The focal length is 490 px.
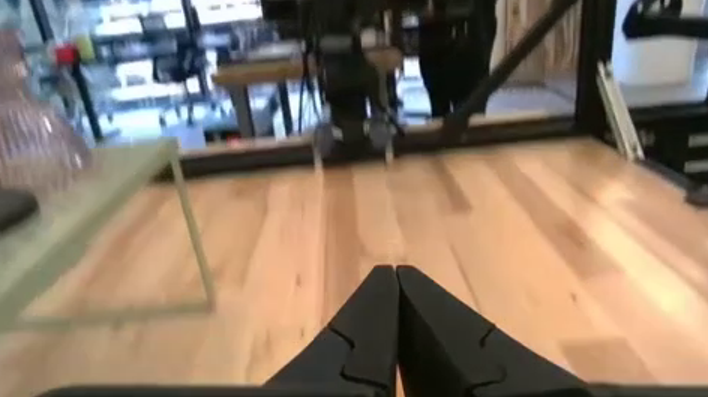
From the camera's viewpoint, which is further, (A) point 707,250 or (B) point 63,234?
(A) point 707,250

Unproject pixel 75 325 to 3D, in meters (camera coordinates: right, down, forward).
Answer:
(-0.250, 0.115, 0.430)

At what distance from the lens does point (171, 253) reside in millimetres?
543

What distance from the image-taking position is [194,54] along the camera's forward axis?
456.9cm

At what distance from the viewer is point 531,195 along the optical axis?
58.8cm

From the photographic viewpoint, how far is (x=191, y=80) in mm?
4651

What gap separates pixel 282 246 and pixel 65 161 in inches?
10.36

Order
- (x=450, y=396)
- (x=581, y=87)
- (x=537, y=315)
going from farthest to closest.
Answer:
(x=581, y=87)
(x=537, y=315)
(x=450, y=396)

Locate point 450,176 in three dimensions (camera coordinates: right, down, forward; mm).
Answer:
(134, -31, 675)

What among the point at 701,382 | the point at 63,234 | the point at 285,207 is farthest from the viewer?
the point at 285,207

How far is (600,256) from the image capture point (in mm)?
444

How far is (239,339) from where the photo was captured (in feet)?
1.277

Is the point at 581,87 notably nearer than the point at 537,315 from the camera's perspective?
No

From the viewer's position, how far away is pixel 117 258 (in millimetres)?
545

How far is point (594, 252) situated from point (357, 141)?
403 mm

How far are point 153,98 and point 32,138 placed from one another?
15.911 feet

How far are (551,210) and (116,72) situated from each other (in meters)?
4.946

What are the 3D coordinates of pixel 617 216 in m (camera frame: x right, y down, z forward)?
(0.278, 0.019, 0.511)

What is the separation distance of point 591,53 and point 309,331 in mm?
600

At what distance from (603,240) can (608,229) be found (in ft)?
0.079

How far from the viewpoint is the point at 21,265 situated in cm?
20.5

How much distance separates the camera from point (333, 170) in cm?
74.9

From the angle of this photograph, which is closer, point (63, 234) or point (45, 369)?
point (63, 234)
